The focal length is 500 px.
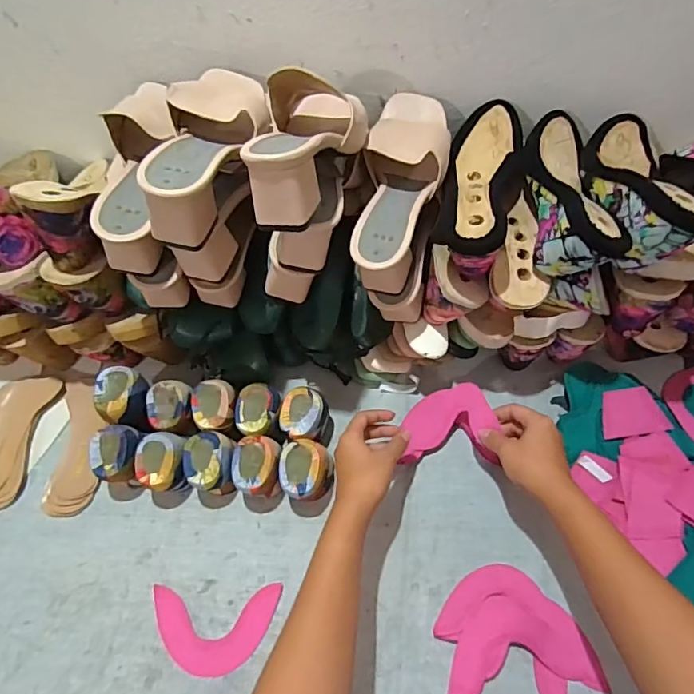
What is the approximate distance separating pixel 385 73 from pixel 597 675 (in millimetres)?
646

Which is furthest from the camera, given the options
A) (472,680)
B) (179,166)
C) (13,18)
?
(13,18)

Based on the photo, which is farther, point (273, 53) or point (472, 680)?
point (273, 53)

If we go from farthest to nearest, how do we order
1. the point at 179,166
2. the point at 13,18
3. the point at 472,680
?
the point at 13,18, the point at 472,680, the point at 179,166

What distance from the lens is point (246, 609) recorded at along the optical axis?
52.2cm

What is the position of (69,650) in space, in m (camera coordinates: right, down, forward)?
(-0.277, 0.303, 0.512)

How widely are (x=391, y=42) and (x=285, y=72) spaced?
145 mm

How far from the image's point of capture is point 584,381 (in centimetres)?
59.0

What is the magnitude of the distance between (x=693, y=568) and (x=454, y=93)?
0.572 metres

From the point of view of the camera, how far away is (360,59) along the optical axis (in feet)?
1.762

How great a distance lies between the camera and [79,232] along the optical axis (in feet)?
1.592

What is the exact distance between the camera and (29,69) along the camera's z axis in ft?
1.874

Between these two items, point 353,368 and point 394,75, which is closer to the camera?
point 394,75

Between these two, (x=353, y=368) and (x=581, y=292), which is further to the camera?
(x=353, y=368)

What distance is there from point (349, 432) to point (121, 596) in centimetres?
29.8

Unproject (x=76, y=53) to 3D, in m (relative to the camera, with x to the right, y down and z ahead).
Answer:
(-0.291, -0.316, 0.545)

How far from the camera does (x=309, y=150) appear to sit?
0.383 metres

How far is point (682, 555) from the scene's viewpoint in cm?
51.1

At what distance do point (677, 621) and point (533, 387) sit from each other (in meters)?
0.332

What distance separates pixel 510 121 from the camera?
55.4cm

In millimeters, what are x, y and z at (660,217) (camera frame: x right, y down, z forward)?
(262, -108, 407)

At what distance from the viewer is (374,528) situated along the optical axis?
550 mm

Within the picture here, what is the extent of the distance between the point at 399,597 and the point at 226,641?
7.03 inches
